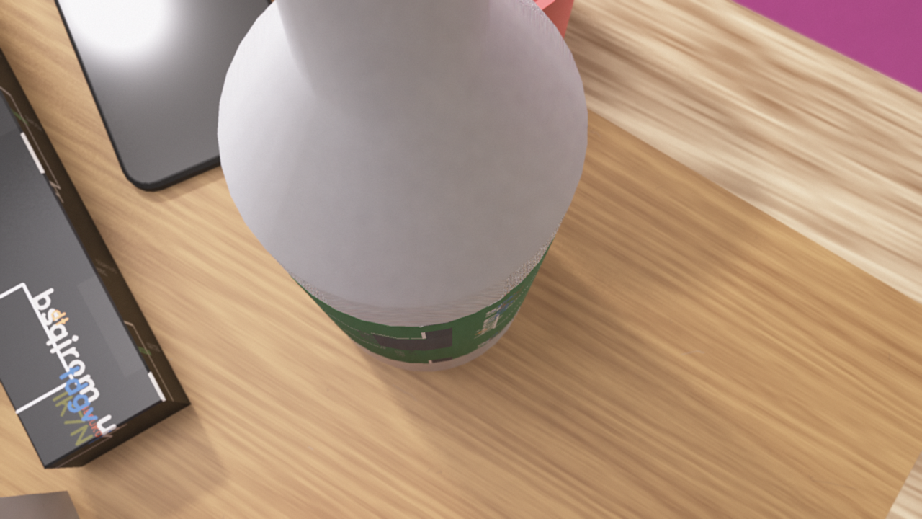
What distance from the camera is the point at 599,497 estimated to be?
0.389 metres

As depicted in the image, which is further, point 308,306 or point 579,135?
point 308,306

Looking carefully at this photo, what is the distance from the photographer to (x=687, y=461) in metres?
0.391

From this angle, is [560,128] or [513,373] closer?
[560,128]

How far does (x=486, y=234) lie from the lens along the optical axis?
200mm

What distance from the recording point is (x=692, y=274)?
0.403 meters

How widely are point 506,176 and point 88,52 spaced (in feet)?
0.890

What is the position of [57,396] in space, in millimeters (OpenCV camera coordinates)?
(-134, 45, 357)

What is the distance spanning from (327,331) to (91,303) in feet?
0.278

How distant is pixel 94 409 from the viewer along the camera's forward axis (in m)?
0.356

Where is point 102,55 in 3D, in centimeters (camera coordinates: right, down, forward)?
(-13.7, -7.8, 40.8)

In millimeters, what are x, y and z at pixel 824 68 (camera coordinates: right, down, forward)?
(142, -75, 418)

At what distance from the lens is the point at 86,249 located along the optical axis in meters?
0.368

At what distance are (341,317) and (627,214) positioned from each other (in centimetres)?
17.2

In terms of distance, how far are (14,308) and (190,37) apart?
122mm

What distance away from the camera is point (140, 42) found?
40.9 centimetres

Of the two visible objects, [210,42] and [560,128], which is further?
[210,42]

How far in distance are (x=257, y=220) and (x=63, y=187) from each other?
0.675 ft

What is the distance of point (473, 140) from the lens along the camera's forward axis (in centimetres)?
17.8

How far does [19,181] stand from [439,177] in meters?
0.241

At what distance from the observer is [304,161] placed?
0.600ft
